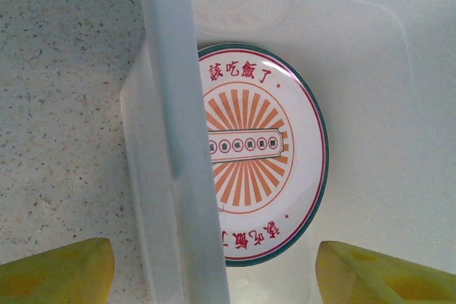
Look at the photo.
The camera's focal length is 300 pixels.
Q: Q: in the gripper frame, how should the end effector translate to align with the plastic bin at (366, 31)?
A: 11.8 cm to the right and 4.7 cm up
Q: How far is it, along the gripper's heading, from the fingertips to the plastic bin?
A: ~18.2 cm
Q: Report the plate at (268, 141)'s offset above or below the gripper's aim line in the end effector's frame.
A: 4.5 cm down
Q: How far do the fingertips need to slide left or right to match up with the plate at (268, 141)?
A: 4.8 cm to the right
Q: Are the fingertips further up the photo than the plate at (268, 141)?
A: no
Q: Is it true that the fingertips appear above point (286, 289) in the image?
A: yes
